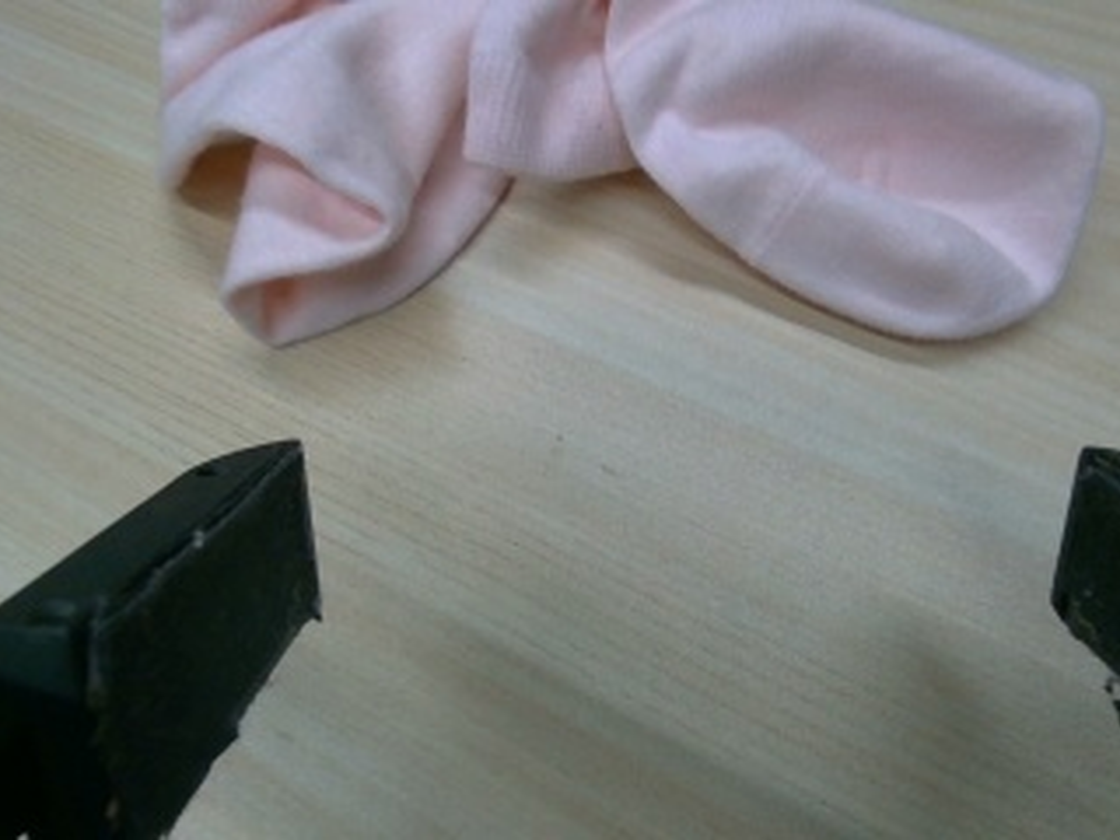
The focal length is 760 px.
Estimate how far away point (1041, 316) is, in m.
0.139
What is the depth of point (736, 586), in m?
0.120
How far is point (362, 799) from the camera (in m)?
0.109
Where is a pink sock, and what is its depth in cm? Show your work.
Pixel: (638, 138)
Edge pixels: (162, 173), (1093, 173)
Size in the image = 1093 - 162 = 931 px
Actual size: about 17.5 cm
Depth = focal length * actual size / size in the image = 760 * 17.5 / 931 = 14.3 cm
